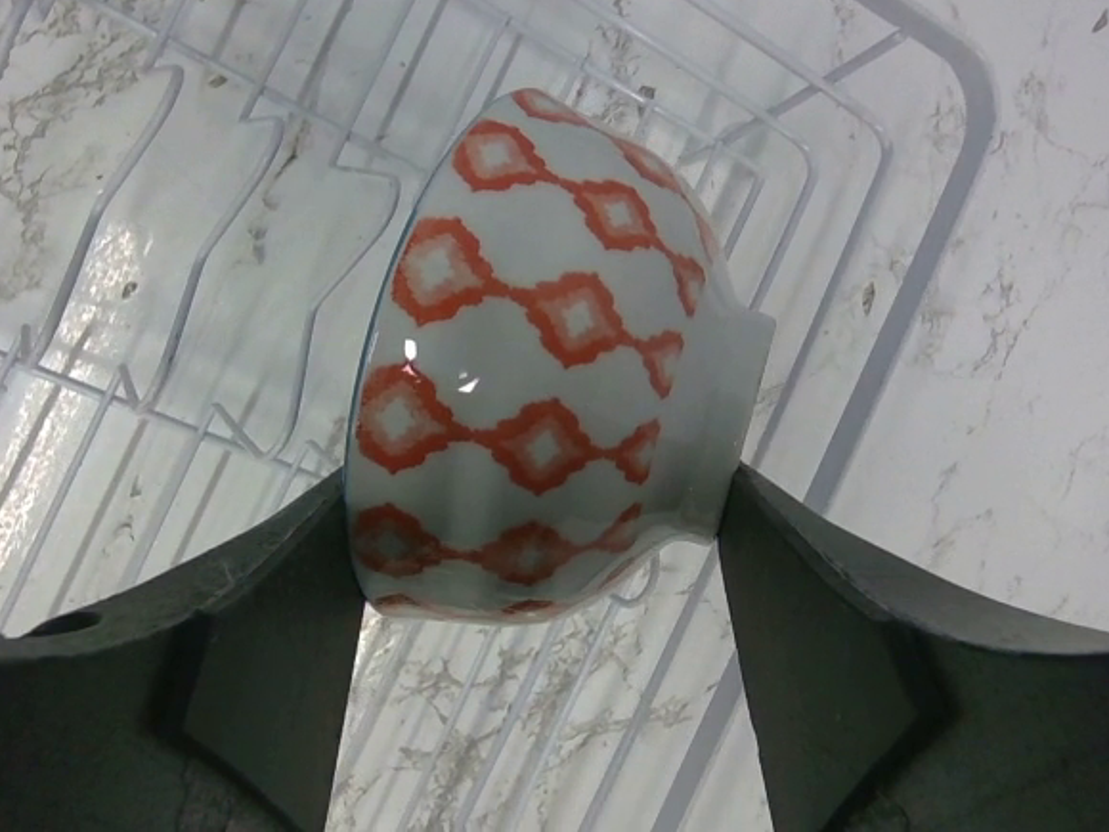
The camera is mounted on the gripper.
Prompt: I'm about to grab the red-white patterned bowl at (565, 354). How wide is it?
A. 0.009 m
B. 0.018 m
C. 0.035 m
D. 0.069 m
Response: D.

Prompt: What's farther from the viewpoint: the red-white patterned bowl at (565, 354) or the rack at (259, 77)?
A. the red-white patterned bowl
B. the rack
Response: B.

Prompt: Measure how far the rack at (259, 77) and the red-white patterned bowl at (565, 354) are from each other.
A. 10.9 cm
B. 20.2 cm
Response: B.

